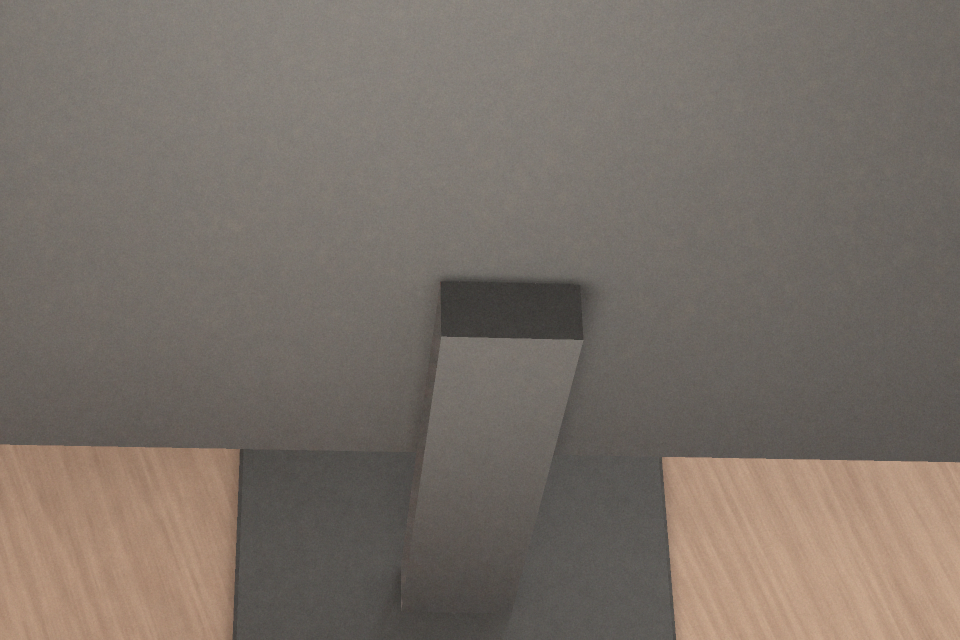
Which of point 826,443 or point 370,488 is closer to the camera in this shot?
point 826,443

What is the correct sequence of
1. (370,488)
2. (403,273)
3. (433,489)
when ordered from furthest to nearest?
(370,488), (433,489), (403,273)

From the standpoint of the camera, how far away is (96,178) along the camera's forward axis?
739 mm

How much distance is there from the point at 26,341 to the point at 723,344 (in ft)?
0.937

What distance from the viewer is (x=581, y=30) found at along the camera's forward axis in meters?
0.673

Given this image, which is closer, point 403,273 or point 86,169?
point 86,169

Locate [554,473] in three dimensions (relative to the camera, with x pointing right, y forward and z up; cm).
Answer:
(3.9, 106.7, -8.0)

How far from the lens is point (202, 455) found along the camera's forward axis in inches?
41.92

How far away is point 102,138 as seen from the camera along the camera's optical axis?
2.355 ft

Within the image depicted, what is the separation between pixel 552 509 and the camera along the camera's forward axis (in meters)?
1.056

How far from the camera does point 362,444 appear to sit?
0.922 m

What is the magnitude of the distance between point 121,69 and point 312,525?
402 millimetres

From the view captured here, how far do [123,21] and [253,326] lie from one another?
0.641ft

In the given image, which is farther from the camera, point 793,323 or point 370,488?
point 370,488

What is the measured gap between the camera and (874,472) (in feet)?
3.594

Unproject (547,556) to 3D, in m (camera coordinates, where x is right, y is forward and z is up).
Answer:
(0.034, 1.042, -0.120)

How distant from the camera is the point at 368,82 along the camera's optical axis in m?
0.694

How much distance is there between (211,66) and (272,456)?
0.403m

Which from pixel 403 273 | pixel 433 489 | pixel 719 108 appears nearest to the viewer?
pixel 719 108

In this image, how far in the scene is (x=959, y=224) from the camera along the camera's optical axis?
2.556ft

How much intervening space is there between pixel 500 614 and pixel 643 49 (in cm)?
41.7

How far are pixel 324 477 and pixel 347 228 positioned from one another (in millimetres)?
307

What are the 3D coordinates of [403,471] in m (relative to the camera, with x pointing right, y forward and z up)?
(-0.039, 1.059, -0.078)
